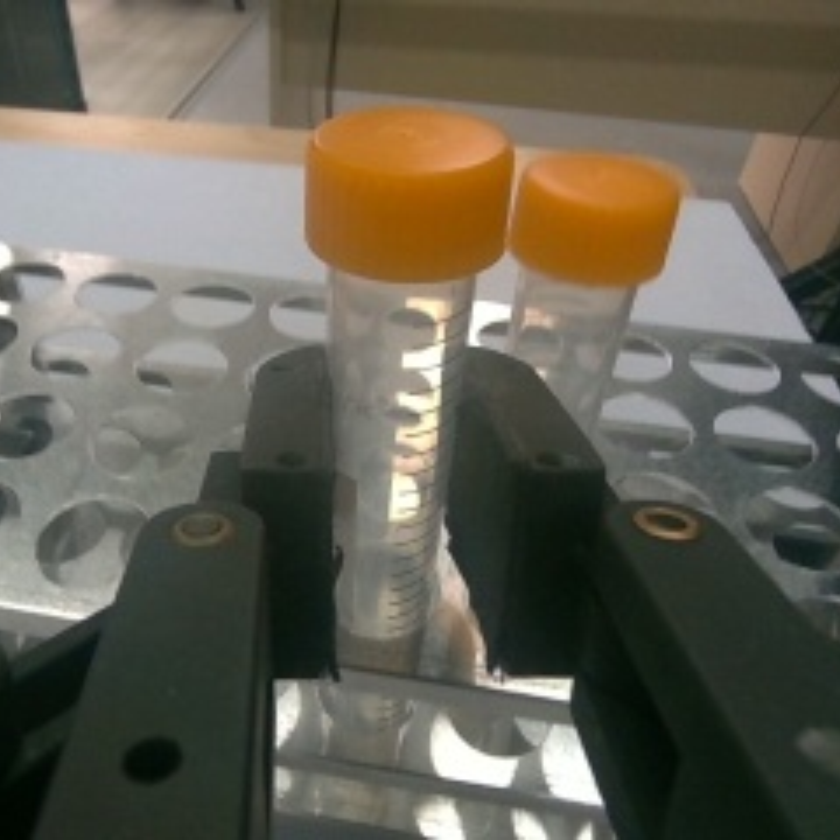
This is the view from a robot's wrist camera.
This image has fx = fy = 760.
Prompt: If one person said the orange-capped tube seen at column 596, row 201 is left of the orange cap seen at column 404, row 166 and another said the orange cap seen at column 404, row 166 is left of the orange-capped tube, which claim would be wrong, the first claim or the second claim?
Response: the first claim

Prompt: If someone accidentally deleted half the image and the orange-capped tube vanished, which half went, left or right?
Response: right

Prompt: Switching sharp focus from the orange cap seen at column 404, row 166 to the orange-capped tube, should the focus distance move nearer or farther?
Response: farther

